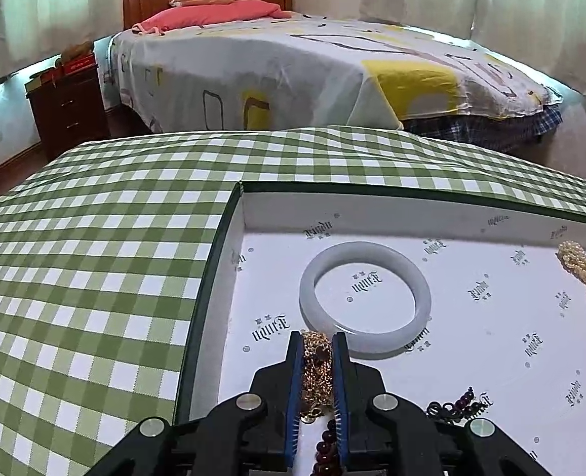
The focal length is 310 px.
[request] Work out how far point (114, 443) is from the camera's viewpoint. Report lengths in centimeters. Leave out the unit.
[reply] 10.0
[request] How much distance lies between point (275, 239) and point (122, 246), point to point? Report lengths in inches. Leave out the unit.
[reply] 4.2
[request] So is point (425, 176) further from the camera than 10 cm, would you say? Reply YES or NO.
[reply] YES.
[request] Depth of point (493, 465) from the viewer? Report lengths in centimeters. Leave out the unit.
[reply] 4.0
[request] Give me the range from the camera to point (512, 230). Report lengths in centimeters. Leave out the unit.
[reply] 19.0
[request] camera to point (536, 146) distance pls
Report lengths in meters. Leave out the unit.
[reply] 1.229
